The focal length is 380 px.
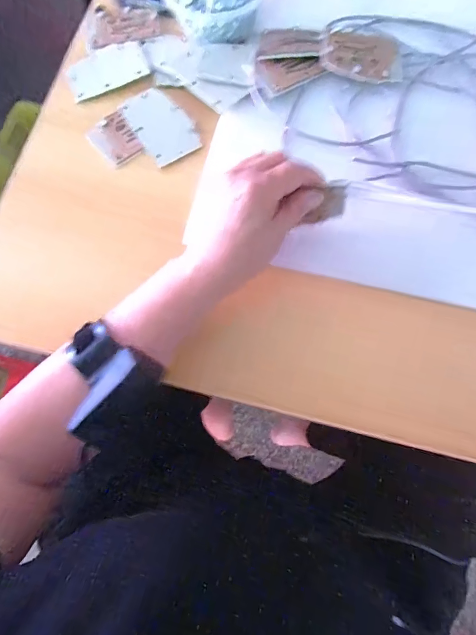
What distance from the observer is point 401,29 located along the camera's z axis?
1.330 ft

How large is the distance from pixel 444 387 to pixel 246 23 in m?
0.44

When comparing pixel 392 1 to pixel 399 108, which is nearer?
pixel 399 108

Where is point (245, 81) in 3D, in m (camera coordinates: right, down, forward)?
(0.007, -0.242, 0.394)

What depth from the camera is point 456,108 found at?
0.39 metres

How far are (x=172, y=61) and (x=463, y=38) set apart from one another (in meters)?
0.31

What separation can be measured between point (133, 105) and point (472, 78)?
0.36m

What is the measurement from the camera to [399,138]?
0.38m

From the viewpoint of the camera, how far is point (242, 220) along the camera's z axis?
27.8 cm

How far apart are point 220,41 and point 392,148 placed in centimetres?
21.4

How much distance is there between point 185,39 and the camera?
0.42m

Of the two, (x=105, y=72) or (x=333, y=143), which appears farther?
(x=105, y=72)

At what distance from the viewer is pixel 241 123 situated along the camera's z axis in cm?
38.6

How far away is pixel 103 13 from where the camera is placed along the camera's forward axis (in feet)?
1.45

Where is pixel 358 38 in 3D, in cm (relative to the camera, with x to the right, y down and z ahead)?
(12.5, -28.8, 39.7)

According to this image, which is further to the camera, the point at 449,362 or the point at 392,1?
the point at 392,1

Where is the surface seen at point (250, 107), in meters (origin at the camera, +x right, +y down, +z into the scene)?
(0.013, -0.212, 0.389)

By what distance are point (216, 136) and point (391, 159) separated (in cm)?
17.2

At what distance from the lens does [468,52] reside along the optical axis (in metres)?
0.41

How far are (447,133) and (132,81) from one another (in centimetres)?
33.1

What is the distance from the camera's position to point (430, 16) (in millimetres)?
451
